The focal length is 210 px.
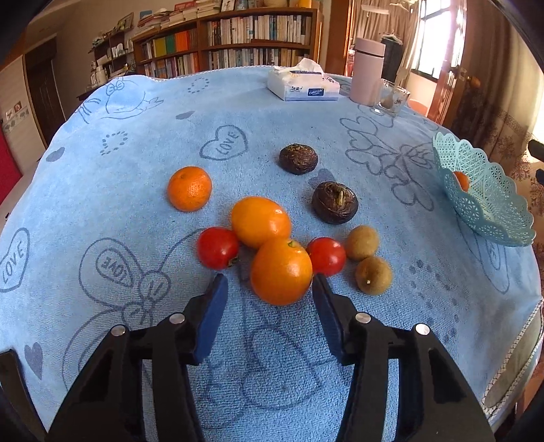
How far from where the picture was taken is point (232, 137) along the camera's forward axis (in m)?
0.25

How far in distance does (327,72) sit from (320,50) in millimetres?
175

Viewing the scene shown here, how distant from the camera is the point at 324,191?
165mm

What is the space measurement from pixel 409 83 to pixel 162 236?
4.73 metres

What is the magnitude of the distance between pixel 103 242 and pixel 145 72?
214.4cm

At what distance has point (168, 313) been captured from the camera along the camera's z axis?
0.12 meters

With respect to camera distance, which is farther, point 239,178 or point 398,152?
point 398,152

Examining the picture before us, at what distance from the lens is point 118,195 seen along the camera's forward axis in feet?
0.59

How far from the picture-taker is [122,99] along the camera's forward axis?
284mm

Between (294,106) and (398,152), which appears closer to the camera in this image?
(398,152)

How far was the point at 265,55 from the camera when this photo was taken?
1.05m

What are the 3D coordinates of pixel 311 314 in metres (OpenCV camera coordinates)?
(0.026, 0.056, 0.120)

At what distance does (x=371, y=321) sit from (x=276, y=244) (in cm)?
6.5

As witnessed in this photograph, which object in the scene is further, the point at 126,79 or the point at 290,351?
the point at 126,79

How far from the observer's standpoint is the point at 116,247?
0.14 m

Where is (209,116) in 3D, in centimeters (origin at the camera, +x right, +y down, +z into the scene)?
(-9.2, -16.5, 28.2)

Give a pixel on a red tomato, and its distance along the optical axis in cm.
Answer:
(325, 255), 13.0 cm

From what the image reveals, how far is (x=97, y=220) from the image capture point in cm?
15.8

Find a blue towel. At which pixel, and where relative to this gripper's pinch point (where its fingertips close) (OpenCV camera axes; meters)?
(136, 190), offset (-0.139, -0.070, 0.054)
